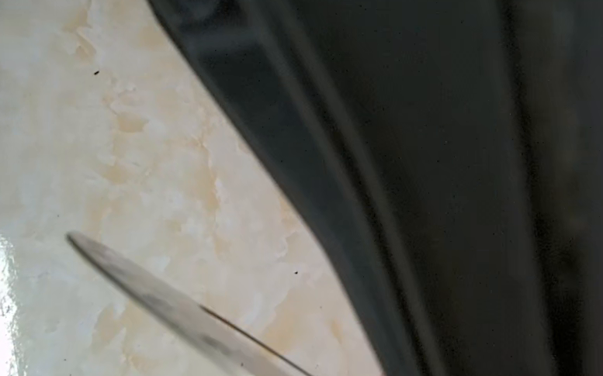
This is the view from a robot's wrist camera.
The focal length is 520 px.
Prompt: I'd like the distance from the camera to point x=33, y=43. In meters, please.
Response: 0.410 meters

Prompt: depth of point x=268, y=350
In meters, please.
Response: 0.344 meters

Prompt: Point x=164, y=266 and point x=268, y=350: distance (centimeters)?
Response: 8.6 centimeters

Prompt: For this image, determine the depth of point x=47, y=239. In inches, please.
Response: 14.0 inches

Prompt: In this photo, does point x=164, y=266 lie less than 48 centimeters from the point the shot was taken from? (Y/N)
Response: Y

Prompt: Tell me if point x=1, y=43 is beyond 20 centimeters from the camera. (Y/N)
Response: Y

